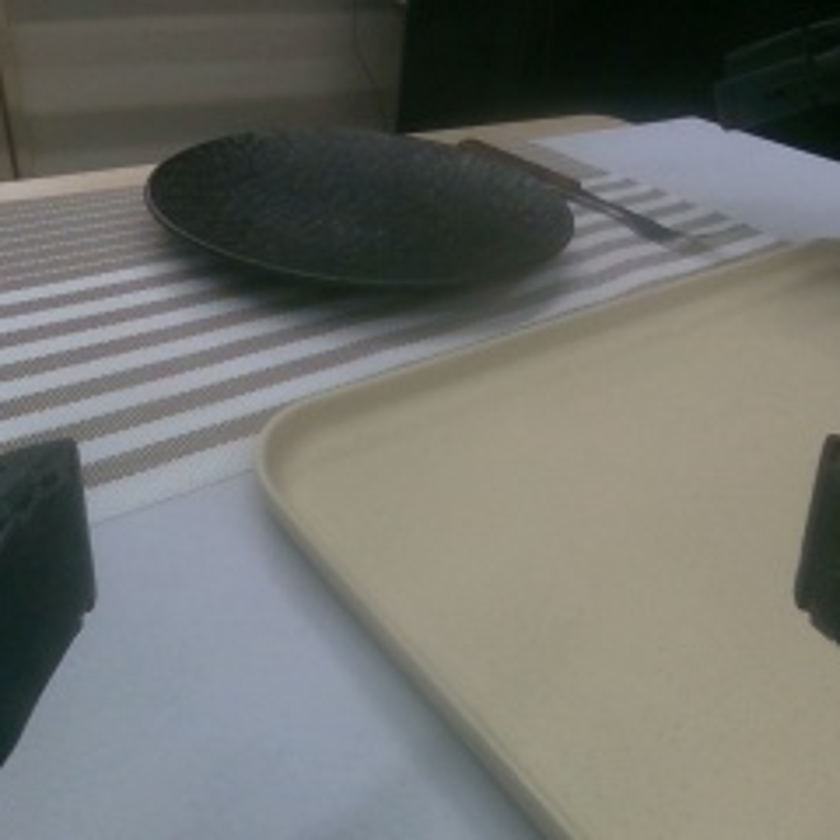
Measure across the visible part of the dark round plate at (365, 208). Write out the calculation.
True span: about 20.3 cm
Opposite edges: (148, 192), (570, 222)
Span in the image = sqrt((570 - 148)^2 + (222 - 192)^2) = 423 px
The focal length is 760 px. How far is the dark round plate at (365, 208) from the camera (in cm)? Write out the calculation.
Depth = focal length * true span / span in the image = 760 * 20.3 / 423 = 36.5 cm
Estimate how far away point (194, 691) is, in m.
0.17
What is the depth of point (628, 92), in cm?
142.5
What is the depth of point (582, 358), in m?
0.30
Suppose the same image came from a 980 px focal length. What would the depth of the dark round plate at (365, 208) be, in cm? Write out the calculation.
Depth = focal length * true span / span in the image = 980 * 20.3 / 423 = 47.0 cm
